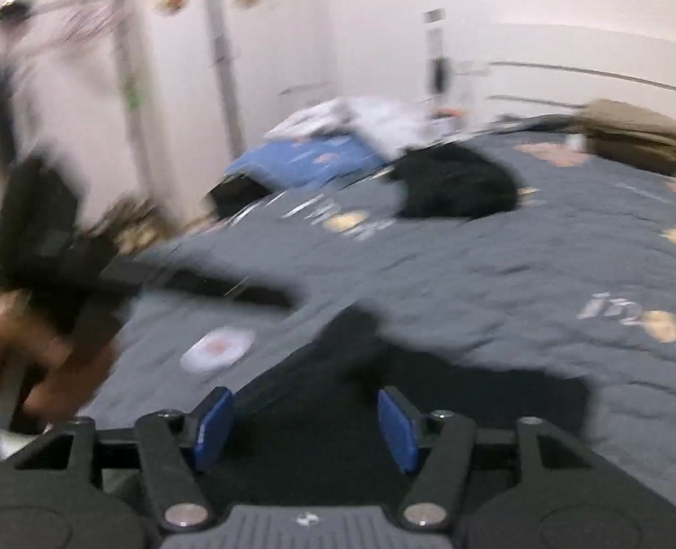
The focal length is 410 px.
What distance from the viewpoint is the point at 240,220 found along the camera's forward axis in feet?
2.544

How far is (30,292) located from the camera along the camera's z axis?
18.1 centimetres

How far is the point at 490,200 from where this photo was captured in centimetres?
71.3

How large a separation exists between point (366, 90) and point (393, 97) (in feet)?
0.671

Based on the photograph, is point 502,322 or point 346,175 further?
point 346,175

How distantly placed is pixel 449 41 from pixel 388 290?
1.798 metres

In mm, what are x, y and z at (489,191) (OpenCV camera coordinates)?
(284, -158, 716)

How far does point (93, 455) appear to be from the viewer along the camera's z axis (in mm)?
64

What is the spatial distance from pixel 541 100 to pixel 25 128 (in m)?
2.497

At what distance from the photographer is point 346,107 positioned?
47.68 inches

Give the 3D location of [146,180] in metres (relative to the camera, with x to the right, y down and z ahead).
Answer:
(-1.085, -0.553, 2.112)

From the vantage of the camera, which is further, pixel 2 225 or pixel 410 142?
pixel 410 142

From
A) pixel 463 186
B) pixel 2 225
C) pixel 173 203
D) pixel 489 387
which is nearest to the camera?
pixel 2 225

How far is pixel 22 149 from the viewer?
1598 millimetres

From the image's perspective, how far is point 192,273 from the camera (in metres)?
0.185

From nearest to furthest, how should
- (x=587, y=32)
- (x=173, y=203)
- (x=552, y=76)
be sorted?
(x=587, y=32)
(x=552, y=76)
(x=173, y=203)

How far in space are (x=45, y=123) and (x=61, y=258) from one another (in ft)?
7.194

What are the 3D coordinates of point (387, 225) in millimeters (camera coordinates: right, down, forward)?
(85, -85, 694)

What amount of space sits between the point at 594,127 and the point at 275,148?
1066mm

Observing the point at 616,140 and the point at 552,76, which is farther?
the point at 552,76

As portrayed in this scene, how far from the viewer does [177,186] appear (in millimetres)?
1936

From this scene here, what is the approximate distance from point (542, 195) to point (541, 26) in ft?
3.636

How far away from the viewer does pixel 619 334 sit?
1.276 feet
